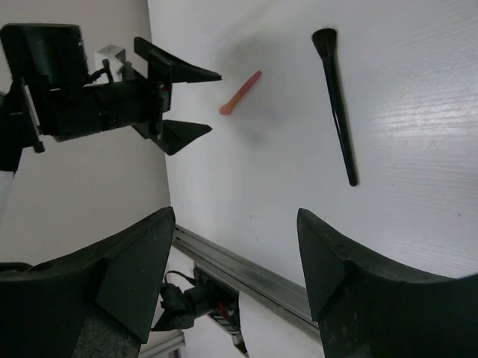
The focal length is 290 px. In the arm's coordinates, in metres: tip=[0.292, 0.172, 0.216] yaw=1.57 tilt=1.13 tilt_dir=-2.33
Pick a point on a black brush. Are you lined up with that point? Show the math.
Black brush: pixel (324, 39)
Where the gripper would land, going straight down: (430, 175)
Error right in the picture ≈ -0.116 m
Error up in the picture ≈ 0.134 m
Picture right, in the arm's axes = (cos(yaw), sin(yaw)) = (cos(1.57), sin(1.57)) = (0.001, 1.000)
Picture up, in the arm's axes = (-sin(yaw), cos(yaw)) = (-1.000, 0.001)
Move = error right × picture right + error up × picture up = -0.116 × (0.001, 1.000) + 0.134 × (-1.000, 0.001) = (-0.134, -0.116) m
New position = tip + move = (0.292, 0.172) + (-0.134, -0.116) = (0.158, 0.056) m
Distance to move = √((-0.134)² + (-0.116)²) = 0.177 m
Lined up (within 0.02 m)? 0.177 ≥ 0.02, so no
